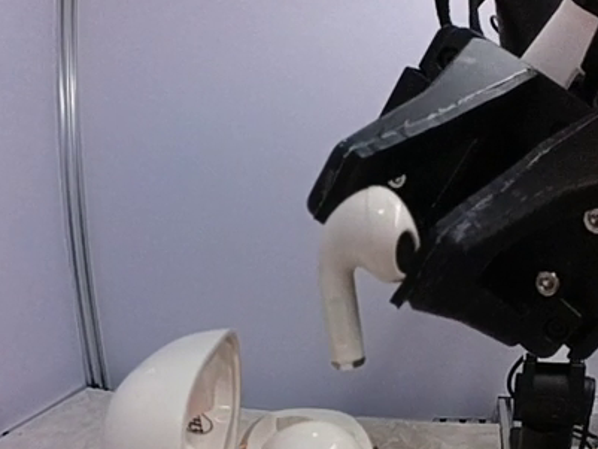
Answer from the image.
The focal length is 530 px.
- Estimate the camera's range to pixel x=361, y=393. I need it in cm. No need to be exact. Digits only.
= 80
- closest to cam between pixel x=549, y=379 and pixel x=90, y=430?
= pixel x=549, y=379
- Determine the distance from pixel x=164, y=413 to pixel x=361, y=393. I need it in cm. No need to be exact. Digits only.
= 78
